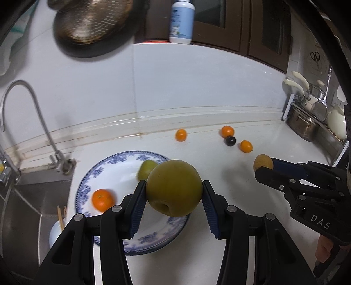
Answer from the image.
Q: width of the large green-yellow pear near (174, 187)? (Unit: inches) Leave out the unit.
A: 1.9
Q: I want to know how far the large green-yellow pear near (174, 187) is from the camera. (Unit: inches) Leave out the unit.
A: 3.8
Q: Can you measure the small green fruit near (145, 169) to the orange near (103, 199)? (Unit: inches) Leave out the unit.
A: 3.5
